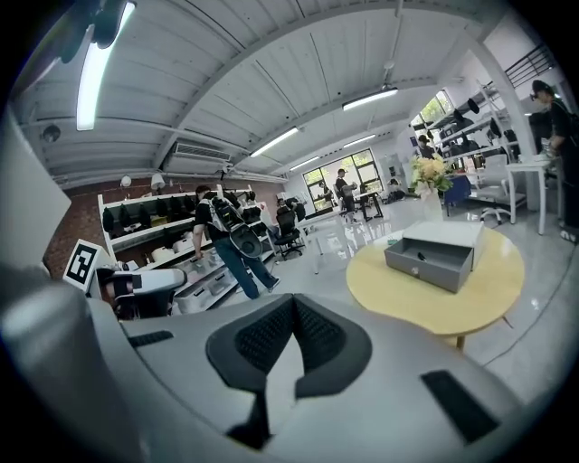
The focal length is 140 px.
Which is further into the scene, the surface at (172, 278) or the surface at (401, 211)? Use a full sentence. When the surface at (172, 278) and the surface at (401, 211) are compared by camera distance, the farther is the surface at (401, 211).
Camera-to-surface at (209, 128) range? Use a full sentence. The distance between the lens and the surface at (209, 128) is 1.9 m.
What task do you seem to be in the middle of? Possibly opening or closing a drawer
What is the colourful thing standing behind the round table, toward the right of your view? A bunch of flowers
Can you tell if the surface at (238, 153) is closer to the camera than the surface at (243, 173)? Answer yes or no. yes
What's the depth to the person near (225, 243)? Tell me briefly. The person near (225, 243) sits 1.5 m from the camera.
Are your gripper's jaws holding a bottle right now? No, there's nothing between the jaws.
